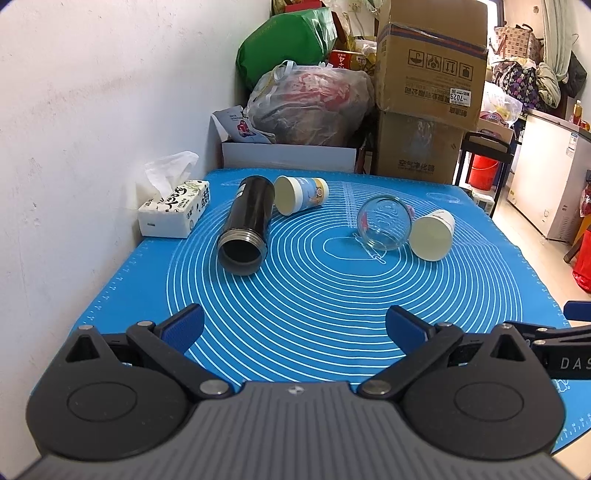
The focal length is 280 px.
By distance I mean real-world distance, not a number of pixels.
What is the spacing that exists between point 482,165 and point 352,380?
7.852 ft

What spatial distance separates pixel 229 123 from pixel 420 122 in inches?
20.01

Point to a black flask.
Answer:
(247, 225)

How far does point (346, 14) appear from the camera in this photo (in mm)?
1223

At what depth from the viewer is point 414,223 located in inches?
14.86

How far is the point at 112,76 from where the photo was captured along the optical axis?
0.921ft

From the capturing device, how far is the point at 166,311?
0.29 metres

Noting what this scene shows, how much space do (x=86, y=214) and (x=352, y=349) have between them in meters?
0.37

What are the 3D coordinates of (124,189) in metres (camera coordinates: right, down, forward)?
(-0.274, -0.081, 0.369)

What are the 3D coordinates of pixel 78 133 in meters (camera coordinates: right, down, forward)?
(-0.282, -0.139, 0.250)

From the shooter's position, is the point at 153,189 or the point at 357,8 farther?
the point at 357,8

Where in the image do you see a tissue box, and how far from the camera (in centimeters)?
(174,214), 39.1 centimeters

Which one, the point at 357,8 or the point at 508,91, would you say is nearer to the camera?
the point at 357,8

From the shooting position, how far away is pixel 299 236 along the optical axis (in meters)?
0.43

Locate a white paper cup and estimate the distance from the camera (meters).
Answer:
[432,240], 0.366 meters

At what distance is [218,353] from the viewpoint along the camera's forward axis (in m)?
0.25

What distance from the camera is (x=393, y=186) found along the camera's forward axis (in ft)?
2.09

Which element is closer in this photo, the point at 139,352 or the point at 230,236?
the point at 139,352

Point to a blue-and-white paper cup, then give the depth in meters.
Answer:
(301, 194), 0.460 meters

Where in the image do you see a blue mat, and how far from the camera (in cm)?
(332,295), 32.3 cm

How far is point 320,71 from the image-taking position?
0.68 metres

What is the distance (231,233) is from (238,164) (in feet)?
1.51

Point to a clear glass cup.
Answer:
(383, 223)
